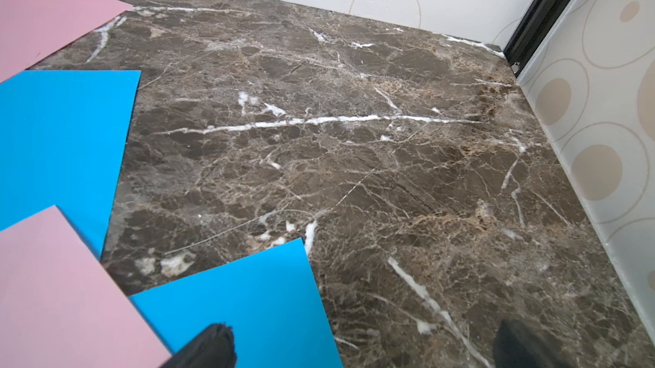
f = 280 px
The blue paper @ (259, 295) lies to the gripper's left.
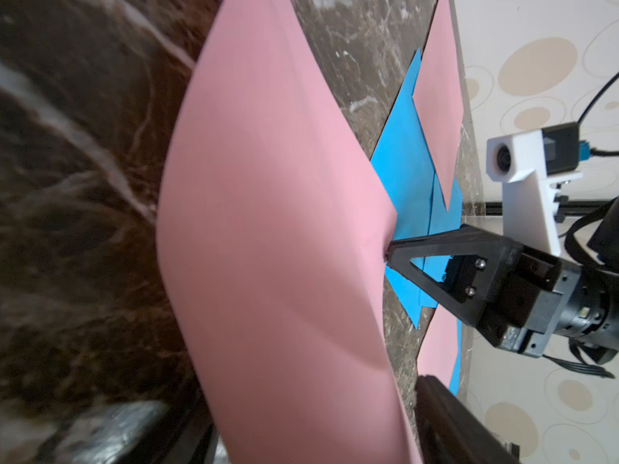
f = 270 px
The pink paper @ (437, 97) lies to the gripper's right.
